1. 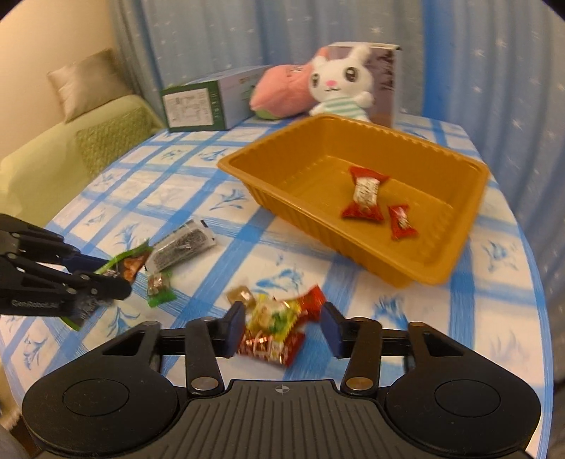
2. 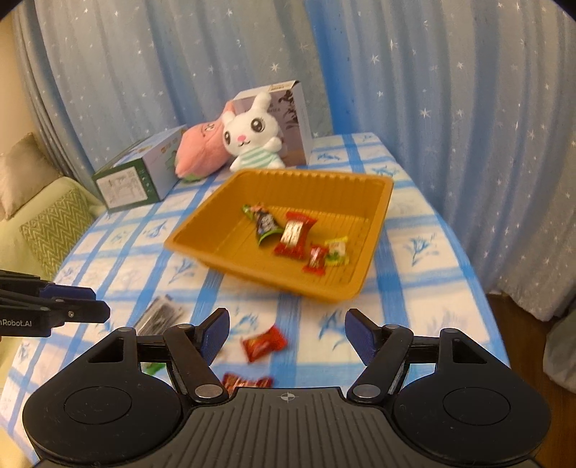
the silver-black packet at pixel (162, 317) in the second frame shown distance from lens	31.9 centimeters
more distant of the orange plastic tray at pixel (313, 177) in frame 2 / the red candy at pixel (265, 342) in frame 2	the orange plastic tray
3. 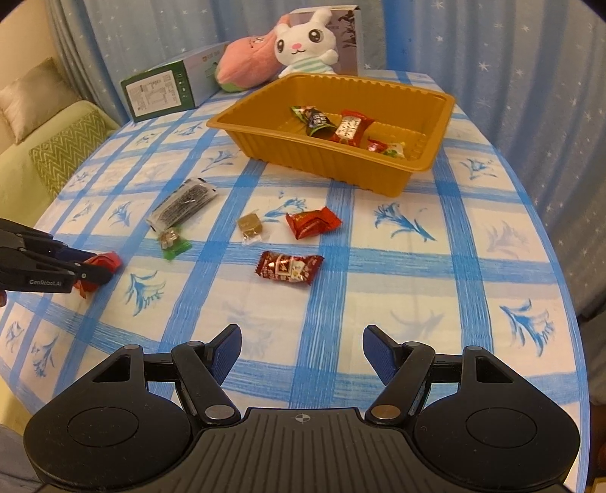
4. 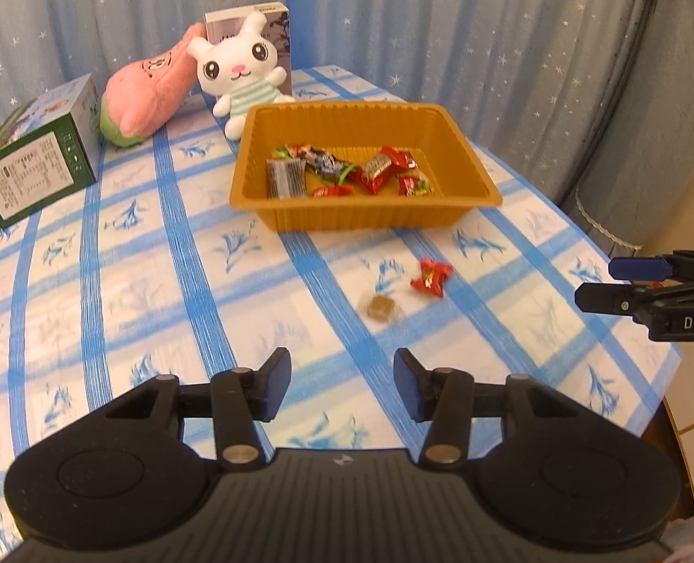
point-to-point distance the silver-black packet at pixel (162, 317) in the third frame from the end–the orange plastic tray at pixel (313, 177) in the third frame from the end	29.7 centimeters
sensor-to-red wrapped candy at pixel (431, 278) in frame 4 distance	31.9 centimeters
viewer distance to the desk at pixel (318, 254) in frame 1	26.9 centimeters
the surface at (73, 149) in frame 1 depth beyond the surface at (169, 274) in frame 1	68.6 centimeters
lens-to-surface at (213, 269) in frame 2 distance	39.2 centimeters
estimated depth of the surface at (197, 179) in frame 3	32.3 centimeters
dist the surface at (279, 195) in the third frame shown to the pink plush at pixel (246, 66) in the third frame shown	41.2 centimeters
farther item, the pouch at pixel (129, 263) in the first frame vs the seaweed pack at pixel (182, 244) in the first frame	the seaweed pack
